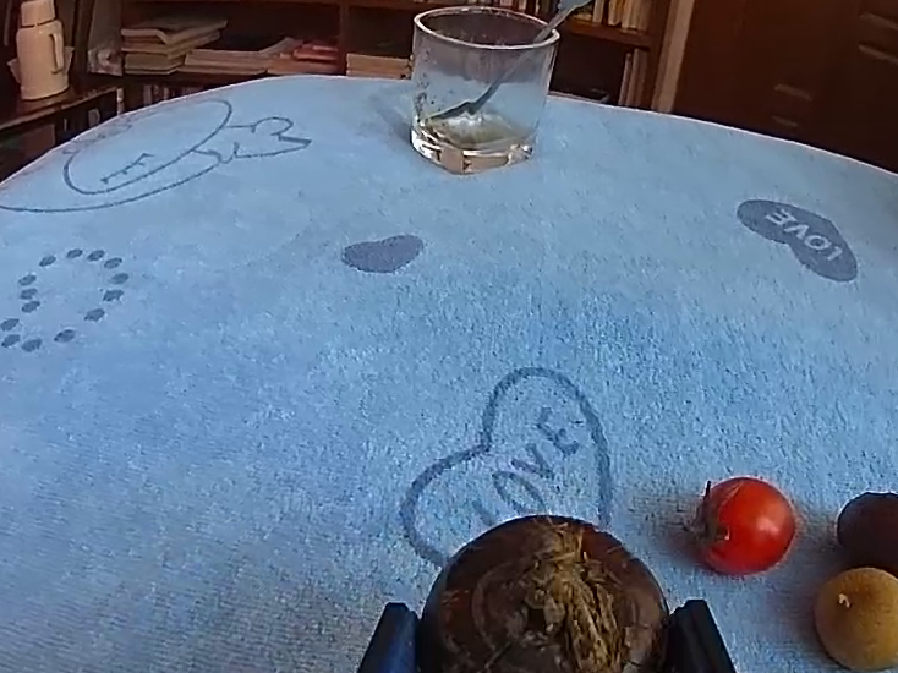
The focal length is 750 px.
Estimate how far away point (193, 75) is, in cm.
185.5
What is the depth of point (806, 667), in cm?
18.2
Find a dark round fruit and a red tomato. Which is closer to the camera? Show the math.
Dark round fruit: at (542, 635), depth ≈ 10.6 cm
Red tomato: at (746, 525), depth ≈ 19.2 cm
Depths: 10.6 < 19.2
Closer to the camera: dark round fruit
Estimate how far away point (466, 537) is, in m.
0.20
